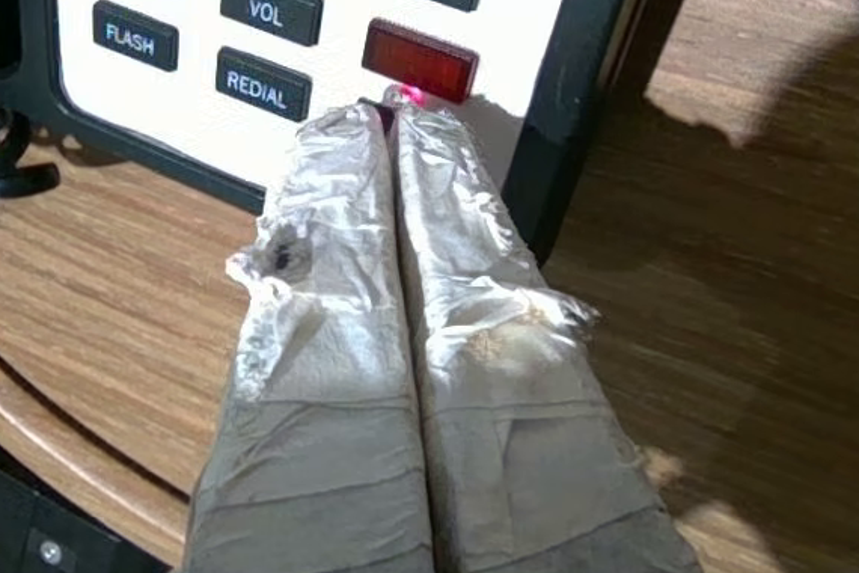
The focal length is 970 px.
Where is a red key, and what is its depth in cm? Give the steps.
Pixel: (419, 61)
Endpoints: (367, 41), (470, 80)
Span in the image = sqrt((470 - 367)**2 + (80 - 41)**2) = 110 px
Real span ~ 1.4 cm
Depth = focal length * real span / span in the image = 970 * 1.4 / 110 = 12.3 cm
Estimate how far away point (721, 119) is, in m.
0.144
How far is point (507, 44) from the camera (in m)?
0.119
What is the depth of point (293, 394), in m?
0.080
